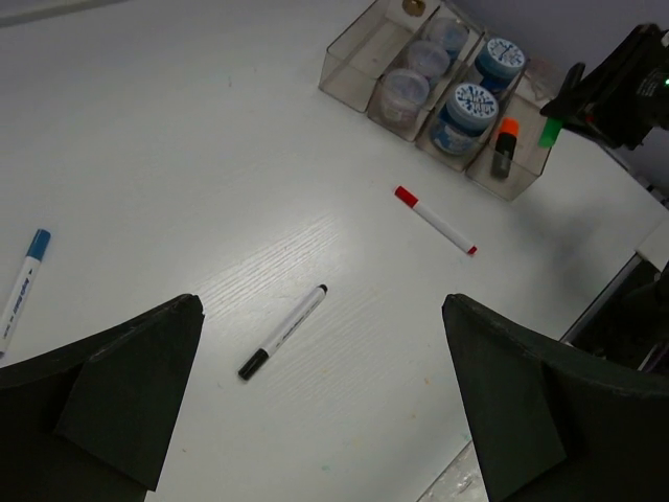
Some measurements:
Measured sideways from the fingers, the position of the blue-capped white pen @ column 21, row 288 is 27.6 centimeters left.
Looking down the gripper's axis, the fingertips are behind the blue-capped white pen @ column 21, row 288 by 12.5 centimeters.
